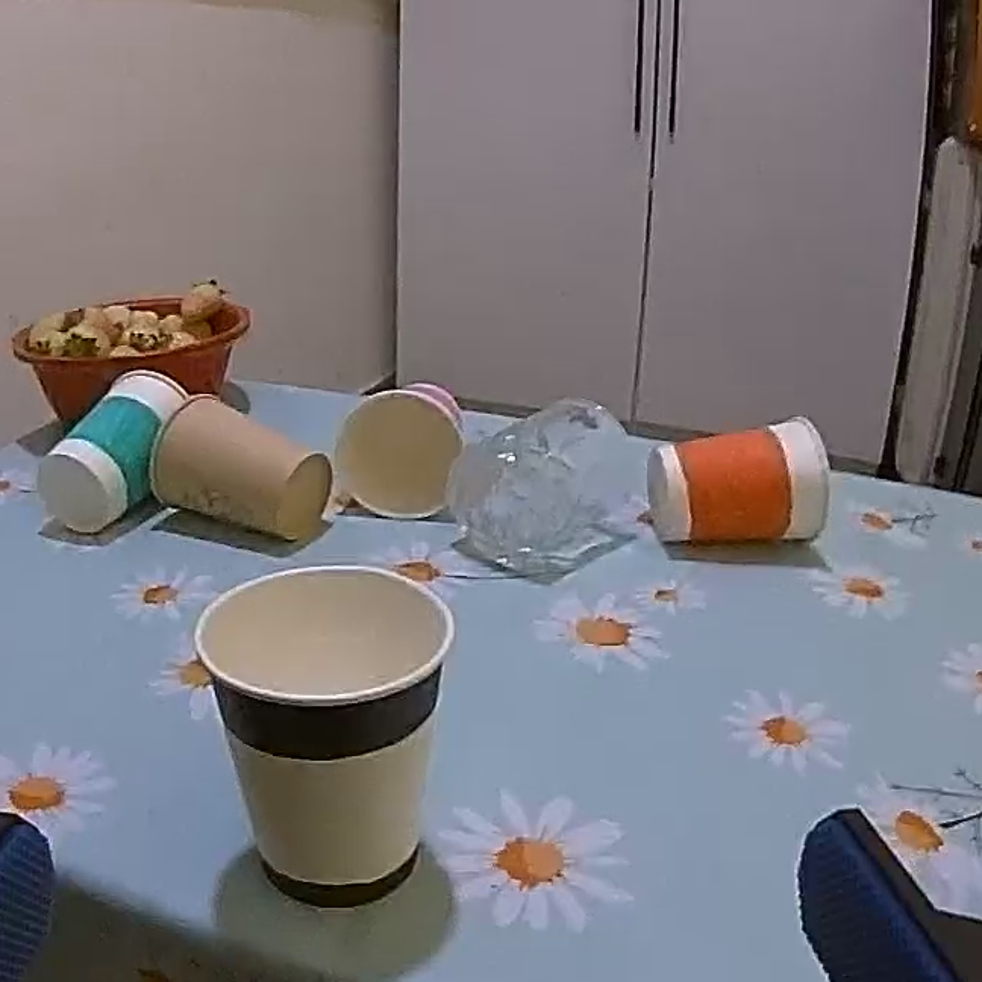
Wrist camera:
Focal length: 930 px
Input: Which way should I slide the picture under the crop box to centre the blue daisy cloth at pixel 734,682, right or left?
Output: Left.
Input: If the centre marker had to be moved to sit on the brown cup at pixel 237,485, should the marker go left or right?
Output: Left.
Input: Camera's view: is rightward or leftward the way to push the teal cup at pixel 111,450 so it ends up touching the orange cup at pixel 740,481?
Output: Rightward.
Input: Suppose the brown cup at pixel 237,485 was accidentally set down in the pink-rimmed cup at pixel 400,450's spot. To return it, should it go right or left in this view?
Output: Left.
